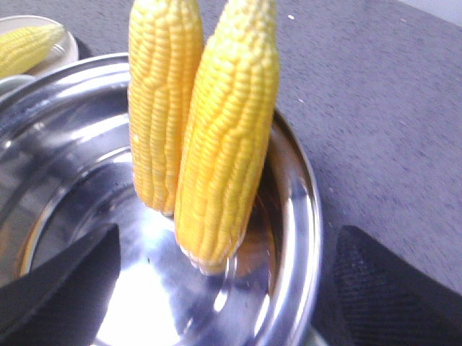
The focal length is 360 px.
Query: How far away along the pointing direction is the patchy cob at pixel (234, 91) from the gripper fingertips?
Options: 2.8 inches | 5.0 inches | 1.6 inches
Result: 2.8 inches
